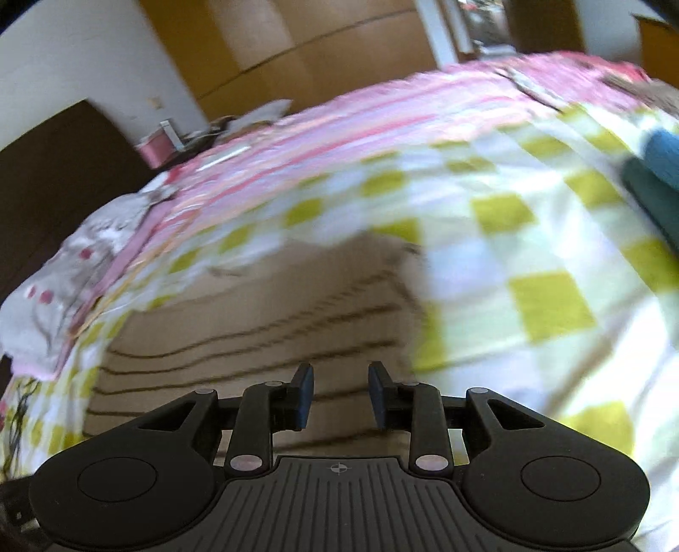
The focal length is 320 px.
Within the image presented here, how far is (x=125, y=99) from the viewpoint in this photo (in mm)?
1230

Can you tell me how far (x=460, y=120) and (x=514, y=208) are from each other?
0.312 meters

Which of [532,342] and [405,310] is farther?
[405,310]

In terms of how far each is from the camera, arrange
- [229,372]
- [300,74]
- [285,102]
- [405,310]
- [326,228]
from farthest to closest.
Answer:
[300,74] → [285,102] → [326,228] → [229,372] → [405,310]

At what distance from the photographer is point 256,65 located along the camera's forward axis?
5.495 feet

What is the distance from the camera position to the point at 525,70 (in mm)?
602

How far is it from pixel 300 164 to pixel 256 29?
178.8cm

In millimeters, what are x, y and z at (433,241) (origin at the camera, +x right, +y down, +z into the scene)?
(84, -47, 274)

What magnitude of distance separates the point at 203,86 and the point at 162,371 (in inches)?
90.60

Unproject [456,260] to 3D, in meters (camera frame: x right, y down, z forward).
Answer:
(0.096, -0.028, 0.249)

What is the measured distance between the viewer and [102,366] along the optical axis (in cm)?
31.7

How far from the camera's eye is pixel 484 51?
118.88 inches

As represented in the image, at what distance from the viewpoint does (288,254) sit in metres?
0.332

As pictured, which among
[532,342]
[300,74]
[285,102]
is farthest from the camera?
[300,74]

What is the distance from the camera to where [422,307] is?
22.3 cm

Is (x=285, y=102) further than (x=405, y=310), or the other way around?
(x=285, y=102)

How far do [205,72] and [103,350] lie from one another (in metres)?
2.174

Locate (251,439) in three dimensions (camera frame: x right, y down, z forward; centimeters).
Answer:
(-2.0, 3.3, 6.4)

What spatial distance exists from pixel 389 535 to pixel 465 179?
0.352 meters

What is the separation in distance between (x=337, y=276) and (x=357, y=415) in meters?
0.129

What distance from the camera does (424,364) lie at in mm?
202

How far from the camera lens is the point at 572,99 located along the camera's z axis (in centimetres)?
38.5

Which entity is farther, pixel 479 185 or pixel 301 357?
pixel 479 185
